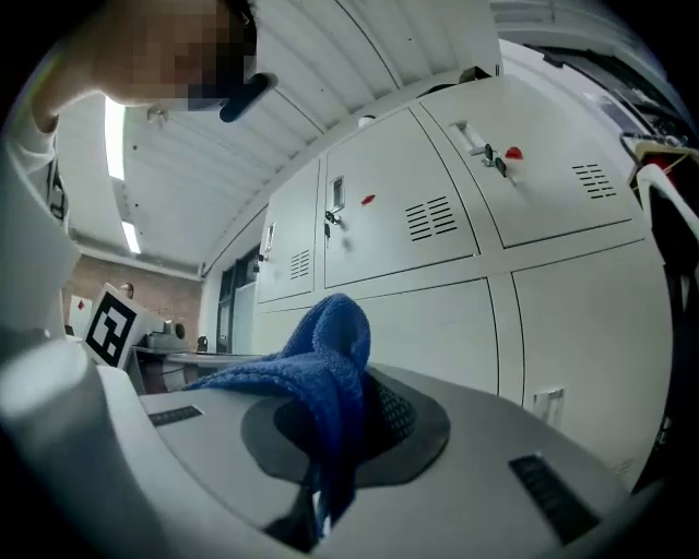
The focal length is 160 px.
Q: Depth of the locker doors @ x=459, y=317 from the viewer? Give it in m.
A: 0.178 m
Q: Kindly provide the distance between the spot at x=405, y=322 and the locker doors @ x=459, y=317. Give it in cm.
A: 7.0 cm
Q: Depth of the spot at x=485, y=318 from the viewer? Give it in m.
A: 0.160 m
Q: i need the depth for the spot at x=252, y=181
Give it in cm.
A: 161.0 cm
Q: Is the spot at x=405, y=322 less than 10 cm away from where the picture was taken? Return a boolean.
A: False
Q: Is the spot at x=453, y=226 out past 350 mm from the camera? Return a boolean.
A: False
